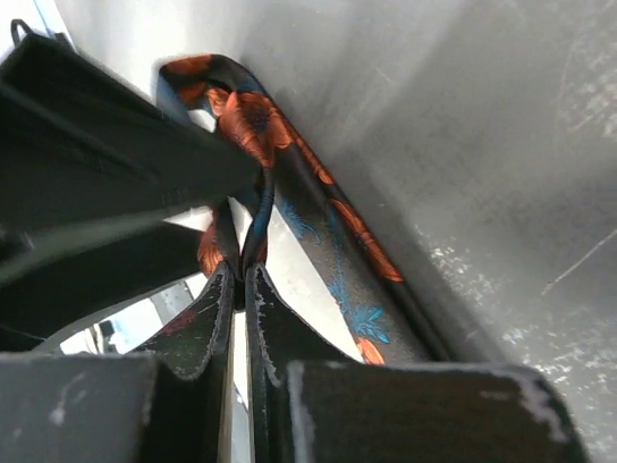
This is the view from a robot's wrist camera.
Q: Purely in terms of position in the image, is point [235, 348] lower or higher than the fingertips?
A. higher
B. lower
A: B.
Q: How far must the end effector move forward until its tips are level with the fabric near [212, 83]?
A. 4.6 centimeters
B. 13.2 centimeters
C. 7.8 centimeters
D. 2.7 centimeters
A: C.
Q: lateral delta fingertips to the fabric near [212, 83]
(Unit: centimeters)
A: Left: 1.3 centimeters.
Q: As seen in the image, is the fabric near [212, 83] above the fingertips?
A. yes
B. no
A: A.
